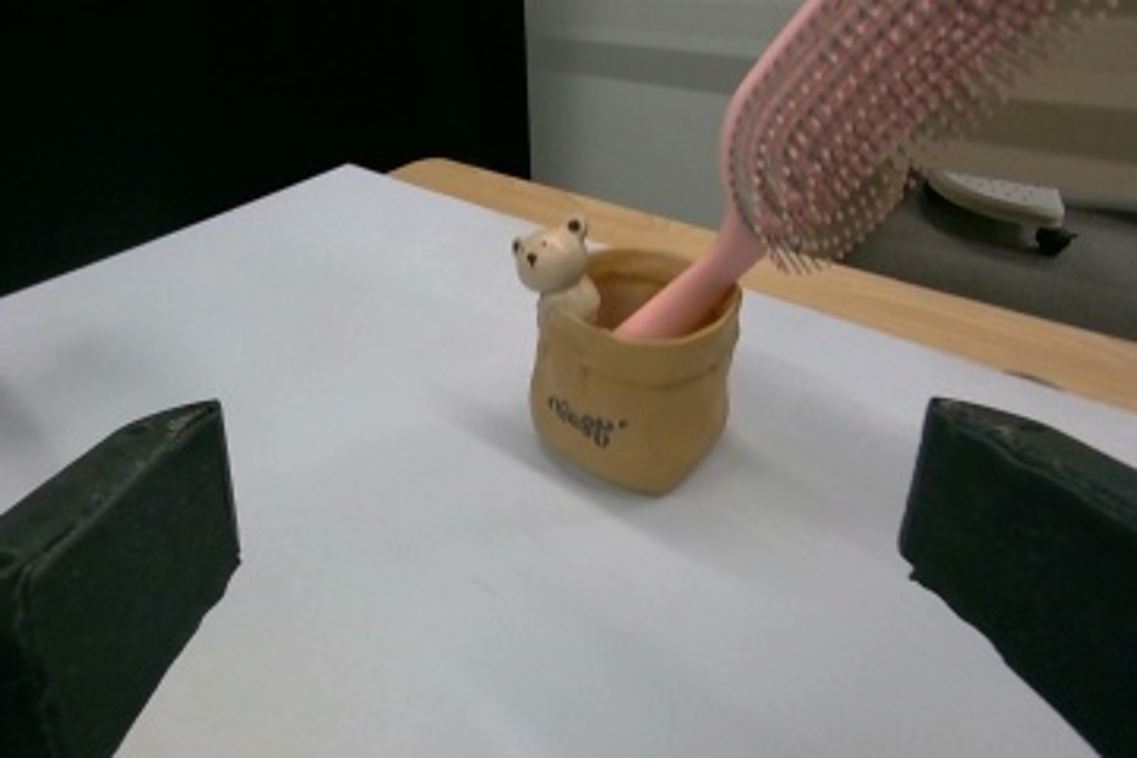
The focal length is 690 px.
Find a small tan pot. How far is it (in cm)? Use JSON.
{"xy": [630, 399], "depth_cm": 25.3}
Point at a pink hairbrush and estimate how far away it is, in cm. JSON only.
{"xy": [879, 77], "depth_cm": 20.0}
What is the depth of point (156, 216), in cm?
130.9
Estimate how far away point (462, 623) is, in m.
0.243
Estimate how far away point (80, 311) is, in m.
0.463
